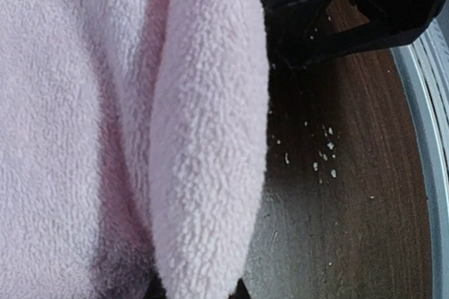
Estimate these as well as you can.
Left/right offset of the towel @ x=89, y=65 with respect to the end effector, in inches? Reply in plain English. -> The lateral move that lines the hand up with the towel @ x=89, y=65 is 1.4 in to the left.
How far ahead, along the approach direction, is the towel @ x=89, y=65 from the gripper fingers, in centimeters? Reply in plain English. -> The approach-axis offset between the TCP and the towel @ x=89, y=65 is 2.3 cm.
